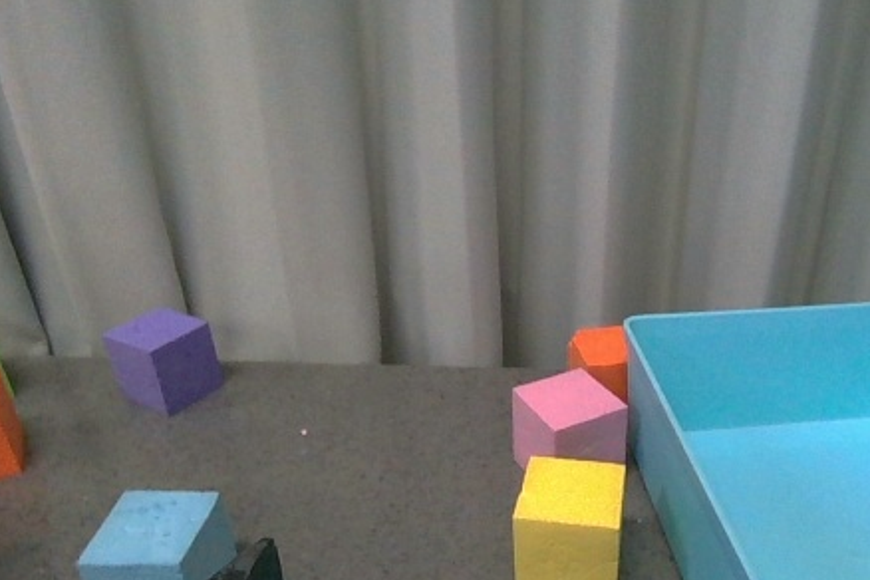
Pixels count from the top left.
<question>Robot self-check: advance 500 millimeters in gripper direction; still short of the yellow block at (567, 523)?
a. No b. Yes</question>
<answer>a</answer>
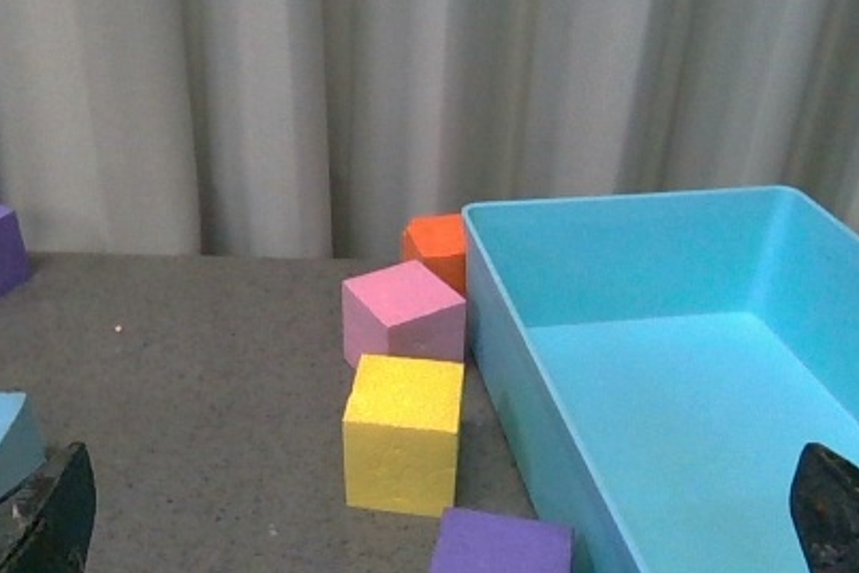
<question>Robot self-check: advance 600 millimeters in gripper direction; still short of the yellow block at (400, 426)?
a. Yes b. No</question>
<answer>b</answer>
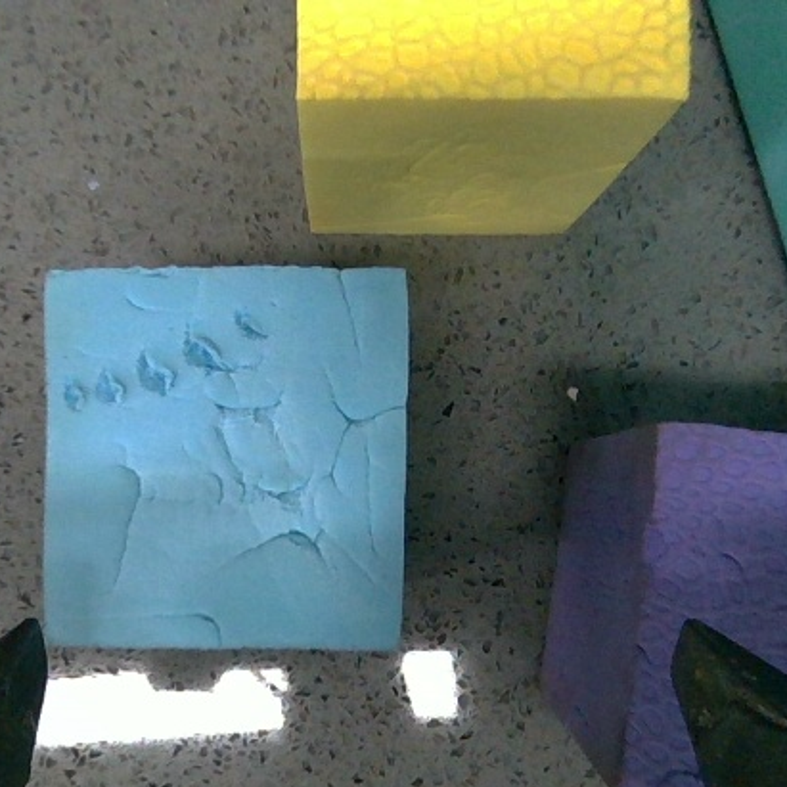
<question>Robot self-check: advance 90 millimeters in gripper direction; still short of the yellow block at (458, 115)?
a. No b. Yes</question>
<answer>a</answer>
